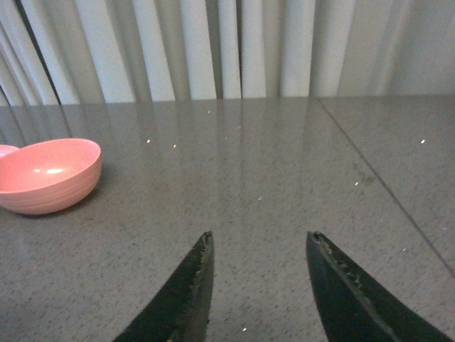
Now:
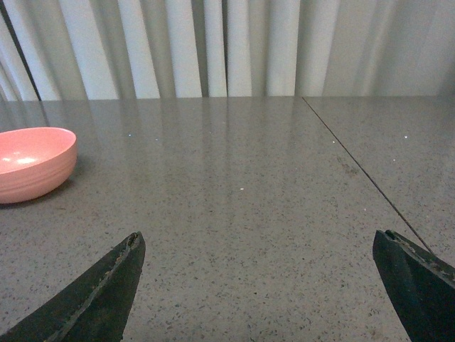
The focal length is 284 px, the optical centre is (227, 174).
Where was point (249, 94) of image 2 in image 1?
[264, 95]
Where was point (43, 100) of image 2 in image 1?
[62, 103]
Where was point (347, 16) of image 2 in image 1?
[363, 15]
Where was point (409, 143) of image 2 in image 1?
[426, 148]
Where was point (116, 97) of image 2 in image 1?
[132, 99]
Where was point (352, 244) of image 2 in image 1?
[368, 257]
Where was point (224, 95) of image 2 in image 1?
[238, 96]
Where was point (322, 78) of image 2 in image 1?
[337, 78]
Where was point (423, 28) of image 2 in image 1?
[443, 24]
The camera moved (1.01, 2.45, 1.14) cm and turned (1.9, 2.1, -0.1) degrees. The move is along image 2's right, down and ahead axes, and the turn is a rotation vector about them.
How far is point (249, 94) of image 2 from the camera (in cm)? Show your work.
Same point in image 1: (264, 95)
Lens distortion: small
Without the rotation = (264, 95) rotated by (-1.9, -2.1, 0.1) degrees = (253, 105)
Shift in y = 105 - 94 = 11 px
Pixels from centre = 105 - 174 = -69 px
Depth = (focal length * move down - pixels from centre * move ahead) / shift = (284 * 2.45 - (-69) * 1.14) / 11 = (695.8 - (-78.66)) / 11 = 774.46 / 11 = 70.4 cm
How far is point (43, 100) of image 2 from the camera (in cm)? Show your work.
Same point in image 1: (62, 103)
Lens distortion: small
Without the rotation = (62, 103) rotated by (-1.9, -2.1, 0.1) degrees = (49, 111)
Shift in y = 111 - 100 = 11 px
Pixels from centre = 111 - 174 = -63 px
Depth = (focal length * move down - pixels from centre * move ahead) / shift = (284 * 2.45 - (-63) * 1.14) / 11 = (695.8 - (-71.82)) / 11 = 767.62 / 11 = 69.8 cm
